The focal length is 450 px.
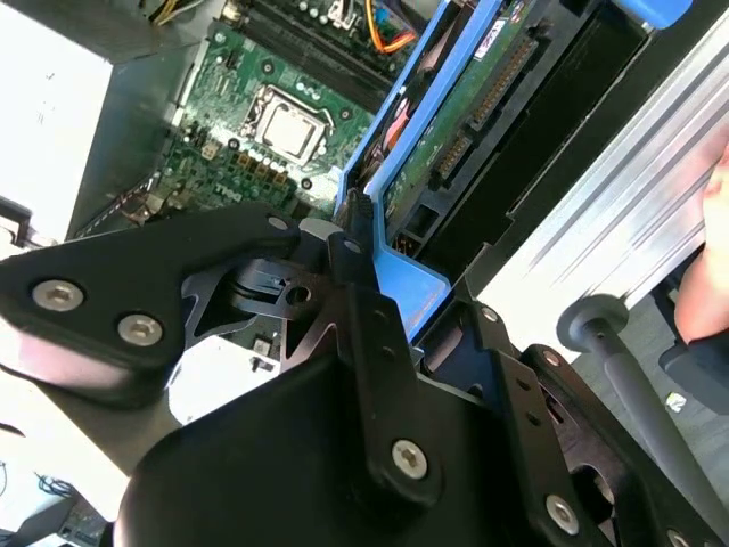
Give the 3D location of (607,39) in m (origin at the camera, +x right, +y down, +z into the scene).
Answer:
(0.063, -0.059, 0.115)

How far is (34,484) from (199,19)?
2210 mm

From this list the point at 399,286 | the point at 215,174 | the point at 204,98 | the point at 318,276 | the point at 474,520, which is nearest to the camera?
the point at 474,520

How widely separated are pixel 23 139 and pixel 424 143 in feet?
0.84

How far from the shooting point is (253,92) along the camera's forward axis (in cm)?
38.7

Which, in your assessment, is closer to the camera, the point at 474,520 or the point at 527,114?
the point at 474,520

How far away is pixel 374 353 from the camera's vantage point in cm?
8.3

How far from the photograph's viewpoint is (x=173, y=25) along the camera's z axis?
0.37 metres

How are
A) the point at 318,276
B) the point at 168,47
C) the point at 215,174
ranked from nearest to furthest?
the point at 318,276, the point at 168,47, the point at 215,174

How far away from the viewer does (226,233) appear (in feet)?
0.32

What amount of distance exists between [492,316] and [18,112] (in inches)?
11.44

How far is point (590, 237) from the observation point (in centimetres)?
47.5

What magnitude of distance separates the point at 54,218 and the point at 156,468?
11.94 inches

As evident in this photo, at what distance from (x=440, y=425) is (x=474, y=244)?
0.07 m

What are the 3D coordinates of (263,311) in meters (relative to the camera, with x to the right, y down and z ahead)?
(-0.024, 0.010, 0.109)

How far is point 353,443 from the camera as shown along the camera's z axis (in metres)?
0.07

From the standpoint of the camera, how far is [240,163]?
41.2cm

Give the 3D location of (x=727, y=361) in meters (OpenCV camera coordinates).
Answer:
(0.467, 0.118, 0.572)

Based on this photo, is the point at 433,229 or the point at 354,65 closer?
the point at 433,229

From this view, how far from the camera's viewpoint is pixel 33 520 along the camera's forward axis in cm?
188.7

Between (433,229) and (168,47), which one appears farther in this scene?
(168,47)

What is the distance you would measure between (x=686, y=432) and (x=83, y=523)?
2488mm

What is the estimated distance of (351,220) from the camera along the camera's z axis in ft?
0.47
